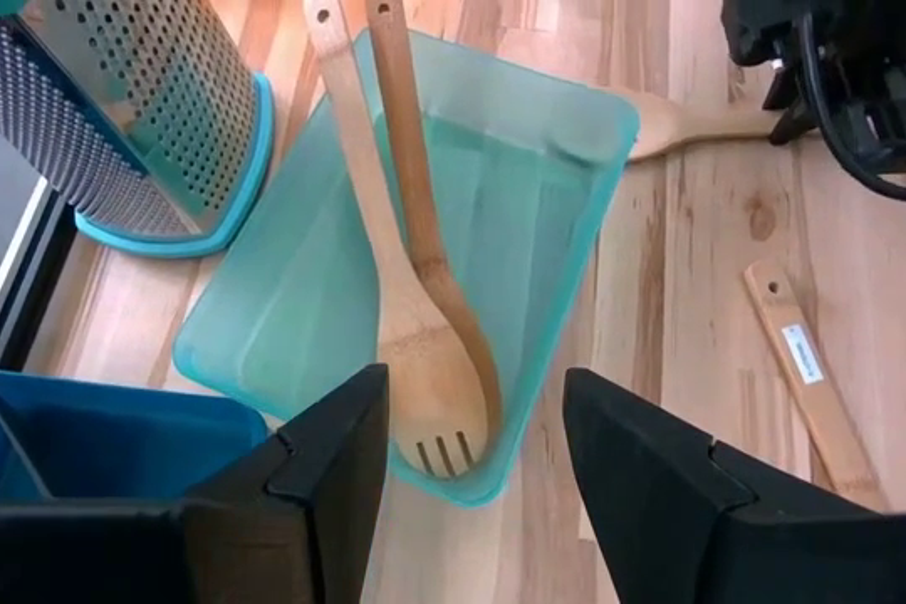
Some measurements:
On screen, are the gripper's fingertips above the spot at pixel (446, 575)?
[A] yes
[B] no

A

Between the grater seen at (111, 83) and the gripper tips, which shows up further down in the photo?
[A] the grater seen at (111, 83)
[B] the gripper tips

B

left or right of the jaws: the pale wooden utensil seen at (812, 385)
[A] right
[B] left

A

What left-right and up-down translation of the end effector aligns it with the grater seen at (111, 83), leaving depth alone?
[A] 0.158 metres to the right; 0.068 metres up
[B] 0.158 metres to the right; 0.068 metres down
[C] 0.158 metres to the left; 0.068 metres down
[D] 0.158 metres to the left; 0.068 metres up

D

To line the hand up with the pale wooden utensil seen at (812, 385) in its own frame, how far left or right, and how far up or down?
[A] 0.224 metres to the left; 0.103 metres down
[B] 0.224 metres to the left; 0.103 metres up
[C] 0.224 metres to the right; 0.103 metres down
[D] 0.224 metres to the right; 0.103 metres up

C

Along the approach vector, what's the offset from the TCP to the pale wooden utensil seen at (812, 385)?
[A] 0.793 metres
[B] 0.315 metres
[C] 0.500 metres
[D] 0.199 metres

D

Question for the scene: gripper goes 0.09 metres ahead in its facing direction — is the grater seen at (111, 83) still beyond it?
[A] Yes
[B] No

A

